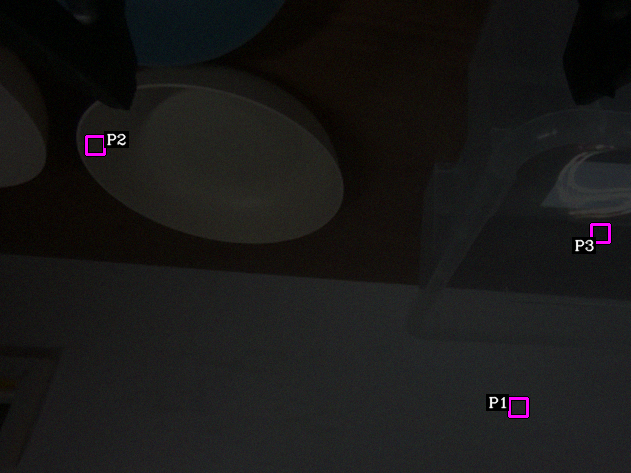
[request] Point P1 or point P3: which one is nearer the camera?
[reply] Point P3.
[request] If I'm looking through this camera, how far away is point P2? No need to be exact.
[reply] Around 34 centimeters.
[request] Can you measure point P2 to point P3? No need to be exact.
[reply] Around 48 centimeters.
